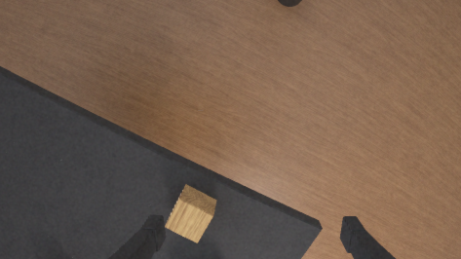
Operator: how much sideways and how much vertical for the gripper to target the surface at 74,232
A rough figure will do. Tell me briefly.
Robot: Approximately 30 centimetres to the left and 14 centimetres down.
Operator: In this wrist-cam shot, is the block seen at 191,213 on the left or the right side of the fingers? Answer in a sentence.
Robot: The answer is left.
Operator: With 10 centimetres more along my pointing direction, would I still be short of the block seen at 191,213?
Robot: yes
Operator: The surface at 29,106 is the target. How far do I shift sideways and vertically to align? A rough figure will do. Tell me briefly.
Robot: 34 centimetres to the left and 7 centimetres up, roughly.
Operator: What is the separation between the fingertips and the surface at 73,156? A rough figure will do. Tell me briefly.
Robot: Approximately 35 centimetres.
